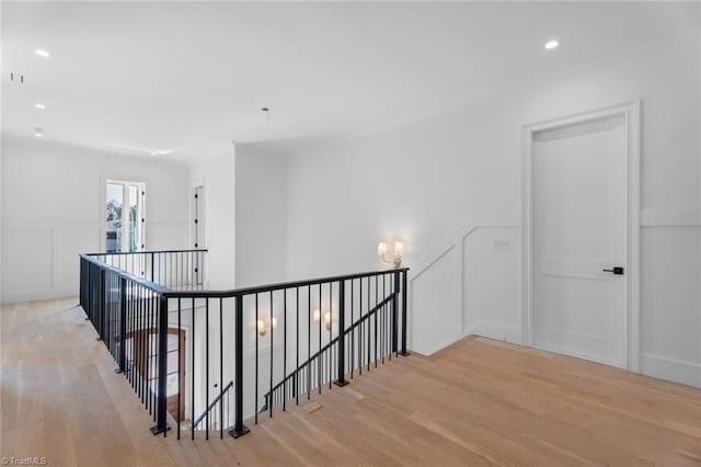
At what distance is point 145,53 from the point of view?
296 centimetres

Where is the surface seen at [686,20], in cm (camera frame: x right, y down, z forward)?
(263, -167, 252)

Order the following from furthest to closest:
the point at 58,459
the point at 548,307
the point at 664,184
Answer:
the point at 548,307, the point at 664,184, the point at 58,459

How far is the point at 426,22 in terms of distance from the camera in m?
2.54

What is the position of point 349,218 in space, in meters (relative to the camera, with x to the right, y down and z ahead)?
(-0.01, -0.26, 5.58)

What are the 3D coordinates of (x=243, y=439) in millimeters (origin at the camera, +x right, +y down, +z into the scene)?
(-666, 1281, 2002)

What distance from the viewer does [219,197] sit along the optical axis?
6.45 metres

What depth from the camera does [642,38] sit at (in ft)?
9.02

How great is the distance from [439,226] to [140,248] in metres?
6.42

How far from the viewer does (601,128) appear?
10.3 ft

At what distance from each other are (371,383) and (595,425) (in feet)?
5.13

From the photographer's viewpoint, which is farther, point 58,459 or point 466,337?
point 466,337

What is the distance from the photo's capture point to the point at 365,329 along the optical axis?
5.19 m

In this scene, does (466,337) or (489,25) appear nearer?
(489,25)

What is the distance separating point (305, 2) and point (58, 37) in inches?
86.0

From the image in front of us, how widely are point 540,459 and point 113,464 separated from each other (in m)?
2.40

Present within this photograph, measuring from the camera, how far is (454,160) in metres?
4.16

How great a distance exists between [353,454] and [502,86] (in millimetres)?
3798

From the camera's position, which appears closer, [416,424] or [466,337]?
[416,424]

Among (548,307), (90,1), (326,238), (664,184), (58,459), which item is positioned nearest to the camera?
(58,459)

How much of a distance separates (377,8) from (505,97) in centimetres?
208

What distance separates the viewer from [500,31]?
2643 millimetres

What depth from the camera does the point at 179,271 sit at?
23.9 ft
